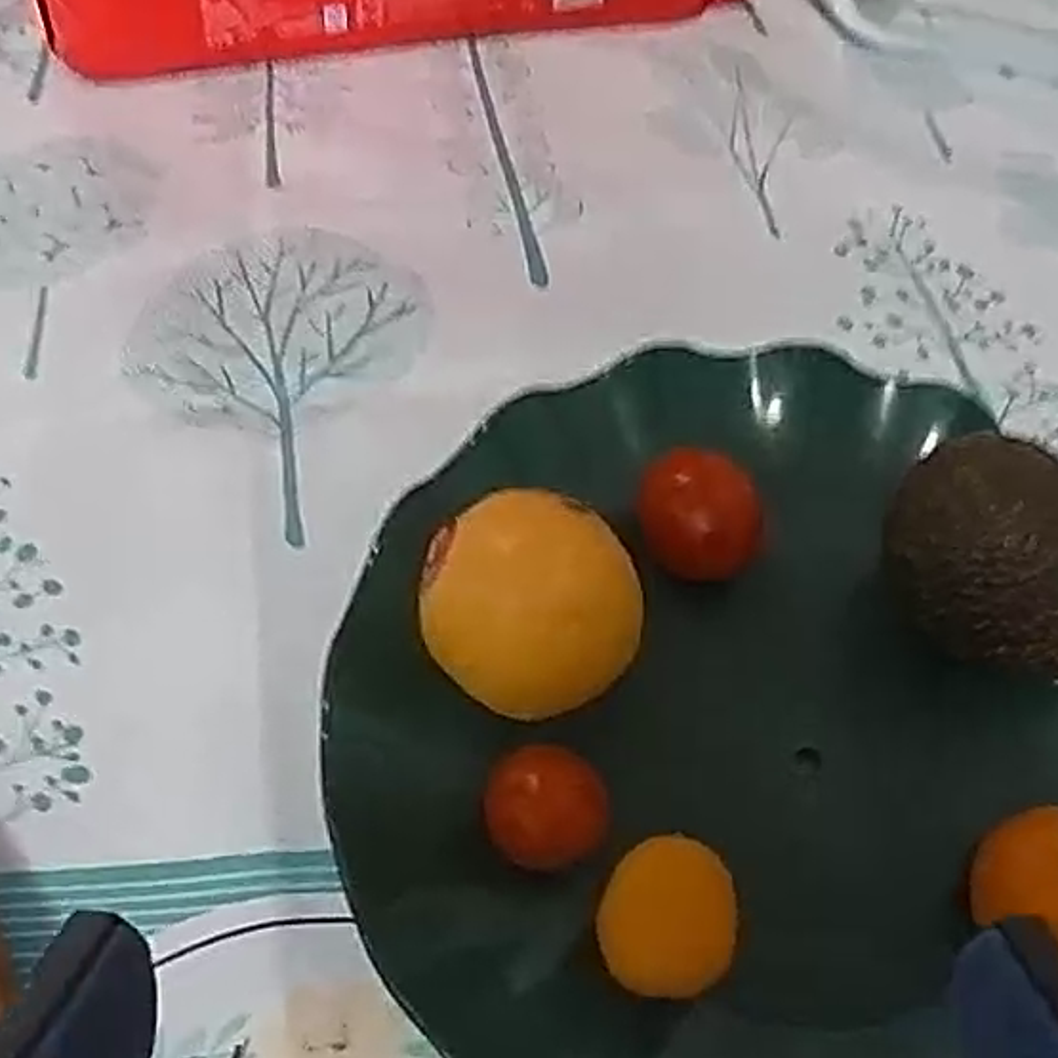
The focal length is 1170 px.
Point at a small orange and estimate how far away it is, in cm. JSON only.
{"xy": [1051, 862], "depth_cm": 25.6}
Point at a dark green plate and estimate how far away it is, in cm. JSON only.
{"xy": [788, 725], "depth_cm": 30.0}
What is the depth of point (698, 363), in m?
0.33
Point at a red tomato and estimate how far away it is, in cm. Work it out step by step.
Position in the image: (544, 803)
Opposite edges: (545, 744), (545, 872)
Span in the image = 872 − 744 = 128 px
Physical span ≈ 3.0 cm
Distance from the camera = focal length × physical span ÷ span in the image = 1170 × 3.0 ÷ 128 = 27.4 cm
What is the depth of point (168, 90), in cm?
42.2
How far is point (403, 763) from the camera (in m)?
0.28
